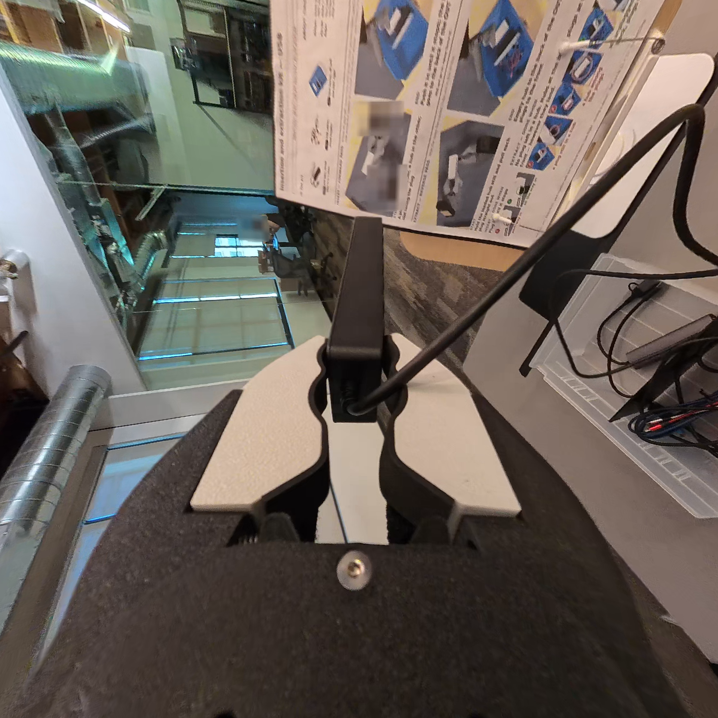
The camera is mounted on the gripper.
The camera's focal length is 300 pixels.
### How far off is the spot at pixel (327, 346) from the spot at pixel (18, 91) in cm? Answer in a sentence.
I get 407.2 cm.

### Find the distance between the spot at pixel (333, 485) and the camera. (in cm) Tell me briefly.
Depth: 289.1 cm.

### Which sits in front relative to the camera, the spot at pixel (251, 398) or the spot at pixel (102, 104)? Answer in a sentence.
The spot at pixel (251, 398) is nearer the lens.

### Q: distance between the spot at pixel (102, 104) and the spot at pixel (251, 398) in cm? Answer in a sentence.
They're about 604.6 cm apart.

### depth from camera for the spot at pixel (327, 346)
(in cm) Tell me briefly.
About 11.6 cm.

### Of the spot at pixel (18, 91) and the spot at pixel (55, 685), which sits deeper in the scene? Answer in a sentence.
It's the spot at pixel (18, 91).

